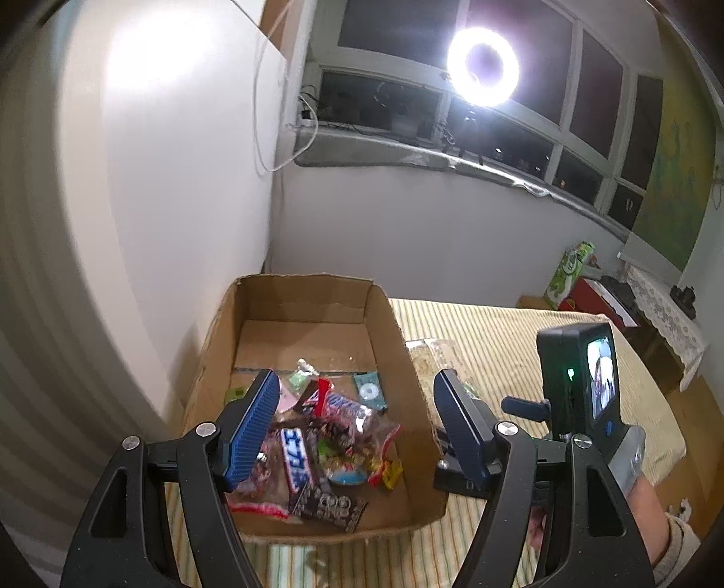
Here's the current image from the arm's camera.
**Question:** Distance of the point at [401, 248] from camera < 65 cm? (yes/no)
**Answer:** no

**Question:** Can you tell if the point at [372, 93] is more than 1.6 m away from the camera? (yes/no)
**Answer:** no

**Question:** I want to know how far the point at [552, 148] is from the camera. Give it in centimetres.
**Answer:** Approximately 129.6 cm.

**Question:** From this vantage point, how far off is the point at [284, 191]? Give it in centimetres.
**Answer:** The camera is 68.7 cm from the point at [284, 191].

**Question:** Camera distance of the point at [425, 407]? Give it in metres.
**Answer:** Estimated at 0.195 m.

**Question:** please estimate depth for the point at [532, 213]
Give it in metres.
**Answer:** The camera is 0.783 m from the point at [532, 213].

